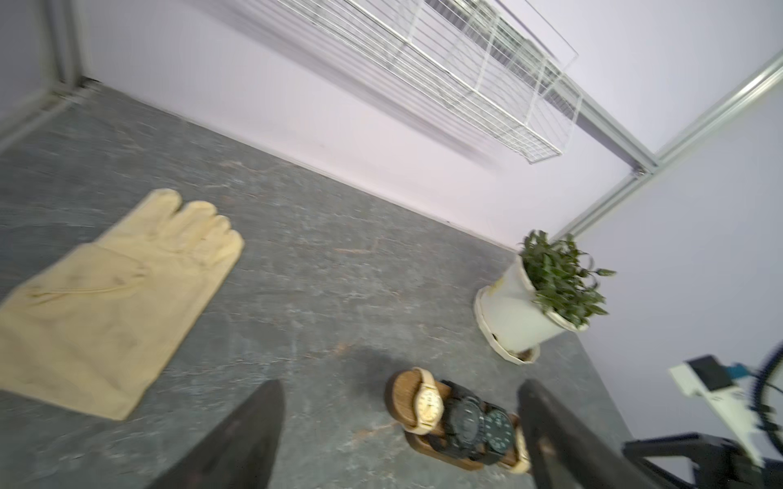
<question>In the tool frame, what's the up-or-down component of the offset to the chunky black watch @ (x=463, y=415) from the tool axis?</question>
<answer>Down: 20.3 cm</answer>
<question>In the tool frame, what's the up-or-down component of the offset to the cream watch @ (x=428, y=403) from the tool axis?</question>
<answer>Down: 18.8 cm</answer>
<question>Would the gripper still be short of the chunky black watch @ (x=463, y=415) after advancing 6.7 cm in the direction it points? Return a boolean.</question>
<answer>True</answer>
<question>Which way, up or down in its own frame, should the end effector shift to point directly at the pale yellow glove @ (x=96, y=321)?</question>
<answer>Down</answer>
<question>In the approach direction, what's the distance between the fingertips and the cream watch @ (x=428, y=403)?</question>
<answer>12.6 cm</answer>
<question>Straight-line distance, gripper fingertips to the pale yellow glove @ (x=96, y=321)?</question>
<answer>33.4 cm</answer>
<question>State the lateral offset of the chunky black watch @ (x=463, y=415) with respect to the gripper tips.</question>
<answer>Right: 7.4 cm</answer>
